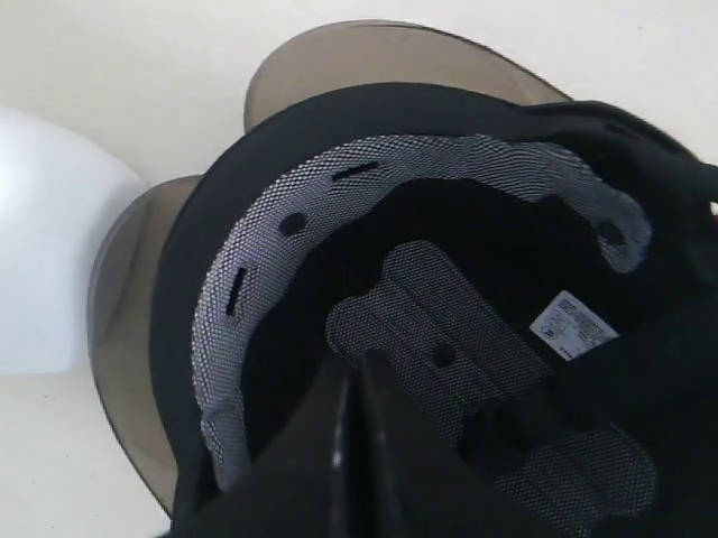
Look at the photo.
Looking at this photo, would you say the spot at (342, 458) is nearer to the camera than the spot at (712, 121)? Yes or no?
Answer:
Yes
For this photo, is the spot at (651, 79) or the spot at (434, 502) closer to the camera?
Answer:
The spot at (434, 502)
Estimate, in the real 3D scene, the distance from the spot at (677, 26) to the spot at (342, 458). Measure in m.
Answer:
Around 0.321 meters
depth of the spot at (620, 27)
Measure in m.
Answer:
Around 0.305 meters
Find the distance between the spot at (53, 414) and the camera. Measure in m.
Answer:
Around 0.334 meters
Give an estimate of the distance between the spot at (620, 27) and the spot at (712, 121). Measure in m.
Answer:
Around 0.071 meters
